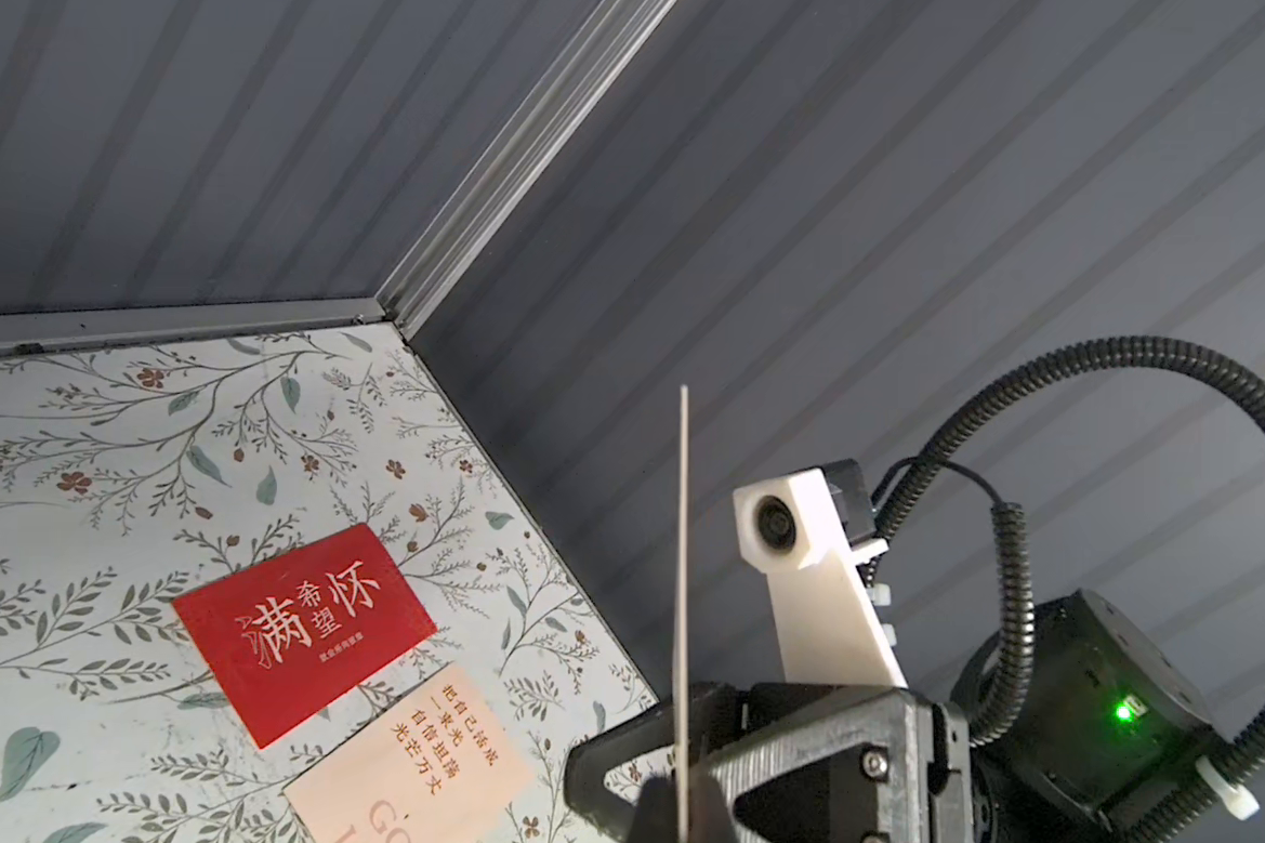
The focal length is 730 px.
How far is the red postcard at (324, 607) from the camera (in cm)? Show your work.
Physical size ≈ 13.2 cm
Edges: (215, 677), (394, 563)
Size in pixels = √((394 - 215)² + (677 - 563)²) = 212 px
Distance from the camera = focal length × physical size / size in pixels = 730 × 13.2 / 212 = 45.5 cm
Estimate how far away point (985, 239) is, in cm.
55.8
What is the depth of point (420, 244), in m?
0.707
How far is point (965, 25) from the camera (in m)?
0.543
